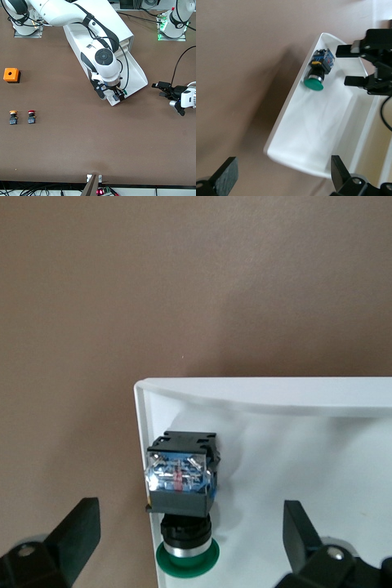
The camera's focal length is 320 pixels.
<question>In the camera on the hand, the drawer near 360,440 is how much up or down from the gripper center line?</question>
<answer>Up by 2.5 centimetres.</answer>
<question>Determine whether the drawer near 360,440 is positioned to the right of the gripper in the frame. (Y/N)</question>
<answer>Y.</answer>
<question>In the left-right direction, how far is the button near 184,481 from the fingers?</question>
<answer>Left by 0.7 centimetres.</answer>
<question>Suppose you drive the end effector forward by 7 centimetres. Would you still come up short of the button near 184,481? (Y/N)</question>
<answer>N.</answer>
